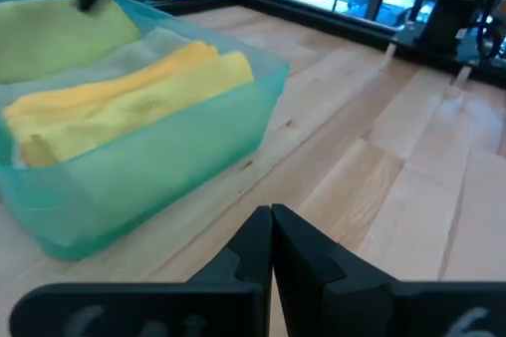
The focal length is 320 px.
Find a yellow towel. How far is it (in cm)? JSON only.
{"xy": [58, 135], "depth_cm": 14.7}
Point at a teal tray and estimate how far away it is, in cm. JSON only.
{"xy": [80, 202], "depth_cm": 14.1}
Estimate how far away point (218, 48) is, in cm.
24.1
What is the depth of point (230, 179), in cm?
22.8
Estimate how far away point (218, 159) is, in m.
0.22
